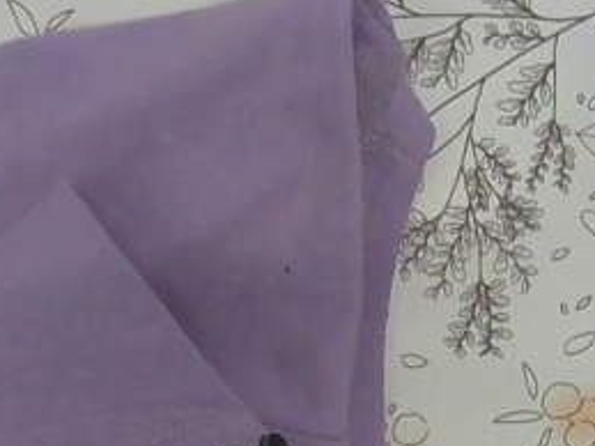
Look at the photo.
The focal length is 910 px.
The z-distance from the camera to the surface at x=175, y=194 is 19 centimetres.
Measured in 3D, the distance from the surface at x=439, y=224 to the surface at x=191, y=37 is 7 centimetres.
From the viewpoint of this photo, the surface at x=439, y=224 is 21 centimetres away.
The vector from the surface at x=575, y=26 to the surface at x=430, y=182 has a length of 5 centimetres.
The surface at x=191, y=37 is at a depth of 20 centimetres.
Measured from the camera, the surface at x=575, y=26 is 22 centimetres away.
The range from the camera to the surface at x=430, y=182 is 21 centimetres.
